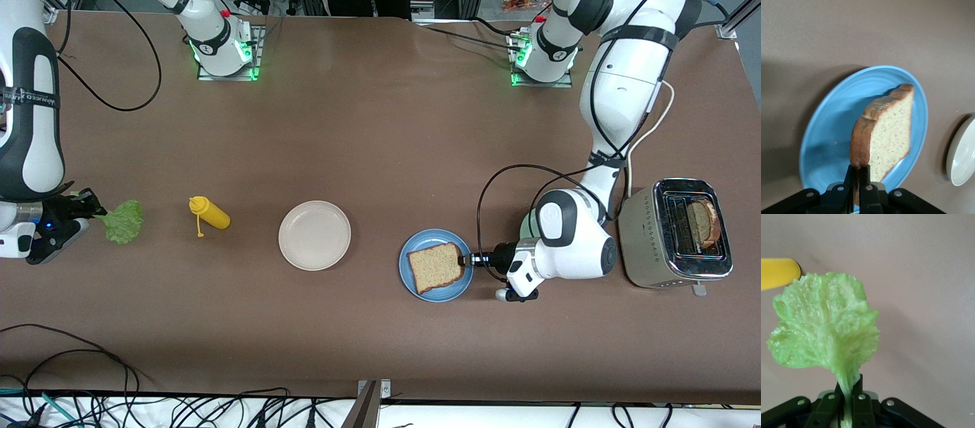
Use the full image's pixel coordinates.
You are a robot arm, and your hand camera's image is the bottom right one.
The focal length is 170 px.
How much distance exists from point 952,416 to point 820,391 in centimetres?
30.0

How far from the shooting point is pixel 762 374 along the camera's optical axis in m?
0.445

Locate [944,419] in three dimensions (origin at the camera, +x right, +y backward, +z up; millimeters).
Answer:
(162, -368, -210)

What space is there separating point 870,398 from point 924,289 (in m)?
0.228

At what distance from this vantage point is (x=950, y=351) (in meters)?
0.319

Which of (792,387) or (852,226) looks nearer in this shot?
(852,226)

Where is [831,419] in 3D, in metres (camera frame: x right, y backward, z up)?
(-0.020, -0.090, -0.052)

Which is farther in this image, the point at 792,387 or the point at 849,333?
the point at 792,387

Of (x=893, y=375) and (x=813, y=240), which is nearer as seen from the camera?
(x=813, y=240)

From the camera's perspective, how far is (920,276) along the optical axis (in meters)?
0.290

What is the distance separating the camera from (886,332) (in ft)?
1.092

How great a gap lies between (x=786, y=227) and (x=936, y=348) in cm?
35.5

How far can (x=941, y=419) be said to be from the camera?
37.0 centimetres

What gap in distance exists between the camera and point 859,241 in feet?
0.958

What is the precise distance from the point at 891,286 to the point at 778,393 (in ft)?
1.347

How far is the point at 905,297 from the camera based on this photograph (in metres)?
0.306

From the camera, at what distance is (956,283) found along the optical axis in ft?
0.926

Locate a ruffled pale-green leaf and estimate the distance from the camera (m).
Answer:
(824, 328), 0.143 m
